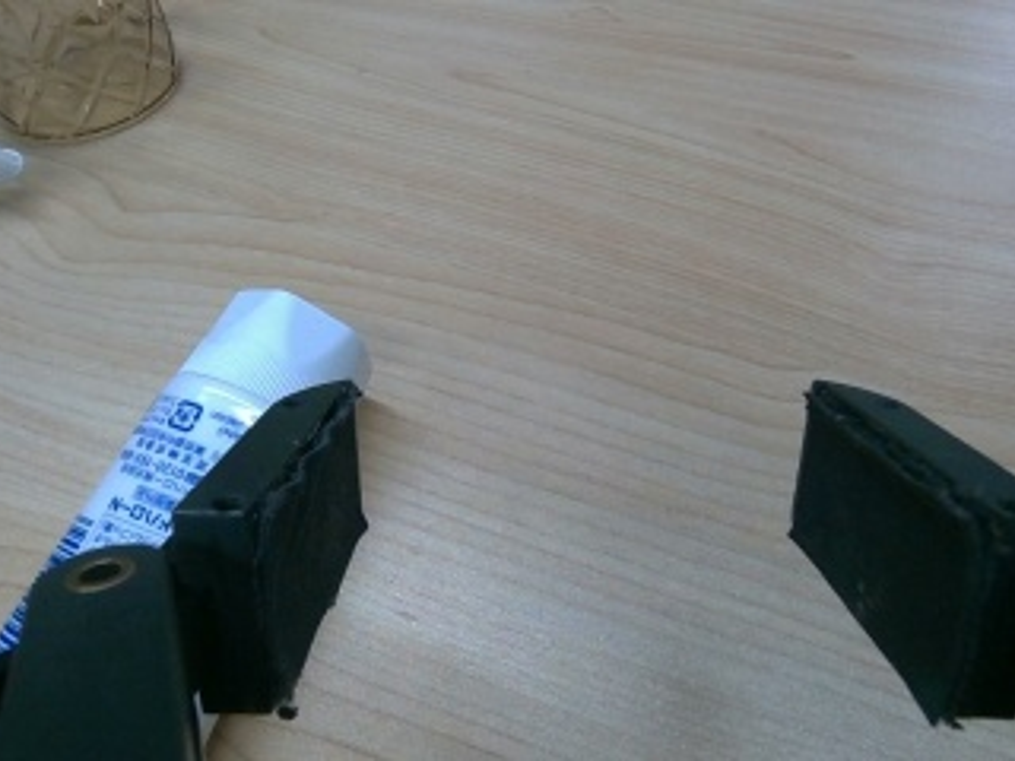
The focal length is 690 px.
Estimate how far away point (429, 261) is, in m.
0.209
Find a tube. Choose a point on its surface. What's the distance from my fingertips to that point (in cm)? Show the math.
Where the fingertips would meet: at (573, 420), depth ≈ 11.2 cm
Tube: at (274, 350), depth ≈ 14.6 cm
Ahead = object depth − fingertip depth = 14.6 − 11.2 = 3.4 cm
Right of the fingertips ≈ -6.1 cm
Down from the fingertips ≈ -1.3 cm
Total distance = √(ahead² + right² + down²) = √(3.4² + (-6.1)² + (-1.3)²) = 7.1 cm
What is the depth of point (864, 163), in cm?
22.7
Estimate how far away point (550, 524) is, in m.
0.161
